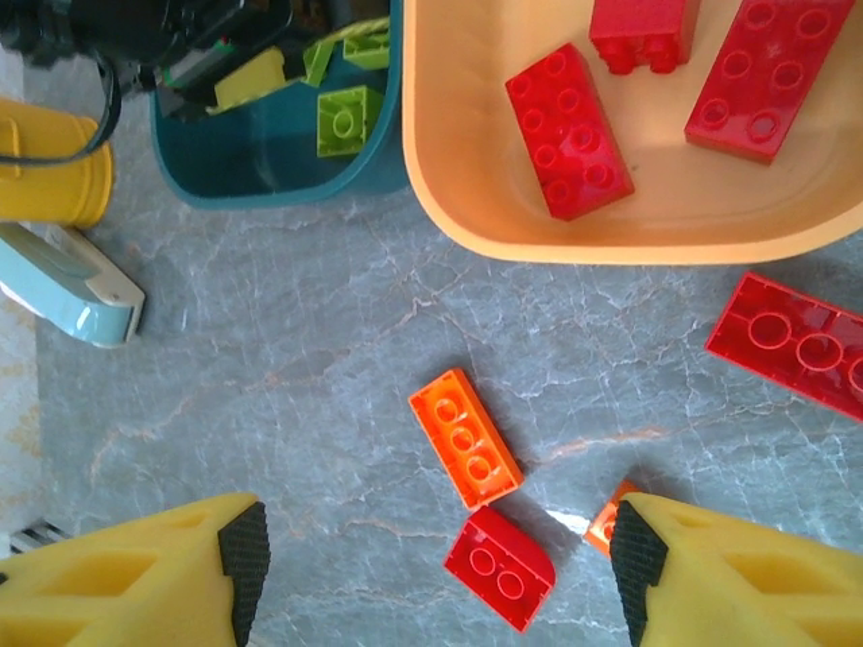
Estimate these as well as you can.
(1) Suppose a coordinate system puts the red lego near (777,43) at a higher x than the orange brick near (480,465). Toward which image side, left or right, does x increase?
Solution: right
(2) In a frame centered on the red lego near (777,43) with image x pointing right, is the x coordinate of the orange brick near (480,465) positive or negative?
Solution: negative
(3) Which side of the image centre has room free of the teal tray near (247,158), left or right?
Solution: right
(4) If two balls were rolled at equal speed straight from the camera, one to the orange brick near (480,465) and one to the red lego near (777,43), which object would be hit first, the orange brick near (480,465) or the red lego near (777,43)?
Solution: the red lego
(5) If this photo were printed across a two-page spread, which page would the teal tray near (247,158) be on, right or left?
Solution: left
